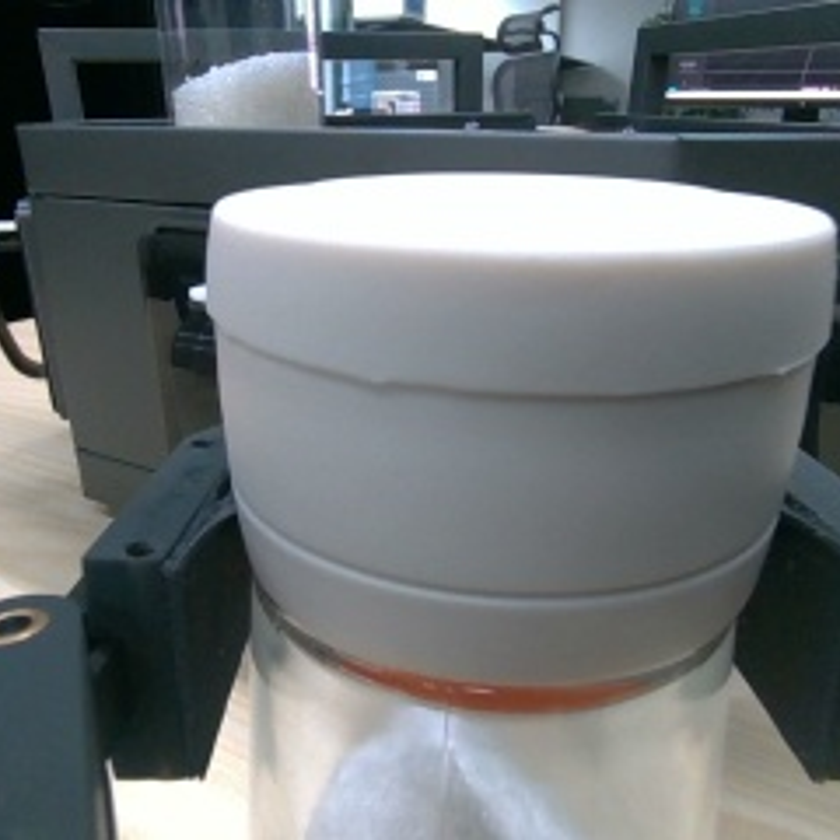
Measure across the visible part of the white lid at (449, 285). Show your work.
Real size ≈ 4.5 cm
Opposite edges: (211, 285), (831, 285)
Apparent size = 831 - 211 = 620 px
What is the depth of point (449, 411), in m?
0.050
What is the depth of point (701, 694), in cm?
7.0
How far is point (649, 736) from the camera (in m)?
0.066
